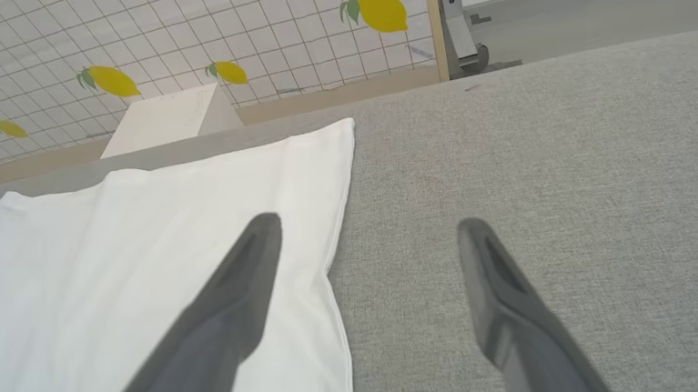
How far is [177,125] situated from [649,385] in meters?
0.865

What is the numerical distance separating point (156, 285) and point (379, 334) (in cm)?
16.5

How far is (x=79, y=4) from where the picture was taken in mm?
827

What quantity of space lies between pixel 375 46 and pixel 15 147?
94.4cm

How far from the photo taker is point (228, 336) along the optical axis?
7.8cm

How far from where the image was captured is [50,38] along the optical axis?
883mm

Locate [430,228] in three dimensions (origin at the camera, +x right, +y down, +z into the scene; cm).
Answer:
(5.2, 2.0, 28.0)

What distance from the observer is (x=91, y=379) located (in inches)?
11.00

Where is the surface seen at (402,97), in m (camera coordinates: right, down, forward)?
(0.050, -0.089, 0.406)

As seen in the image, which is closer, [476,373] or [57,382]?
[476,373]

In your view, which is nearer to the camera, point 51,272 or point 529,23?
point 51,272

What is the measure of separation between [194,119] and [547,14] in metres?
0.802

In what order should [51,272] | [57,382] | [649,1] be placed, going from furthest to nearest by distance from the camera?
1. [649,1]
2. [51,272]
3. [57,382]

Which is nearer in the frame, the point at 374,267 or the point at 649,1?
the point at 374,267

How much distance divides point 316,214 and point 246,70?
0.695 metres

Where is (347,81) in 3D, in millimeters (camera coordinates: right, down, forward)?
(-1, -240, 935)

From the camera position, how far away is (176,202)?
0.370m

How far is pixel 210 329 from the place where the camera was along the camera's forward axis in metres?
0.076

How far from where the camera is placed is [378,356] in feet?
0.779

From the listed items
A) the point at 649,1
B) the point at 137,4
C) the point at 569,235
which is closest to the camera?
the point at 569,235

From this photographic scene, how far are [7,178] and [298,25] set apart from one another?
3.113ft

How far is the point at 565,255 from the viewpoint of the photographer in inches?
9.59

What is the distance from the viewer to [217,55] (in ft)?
2.958
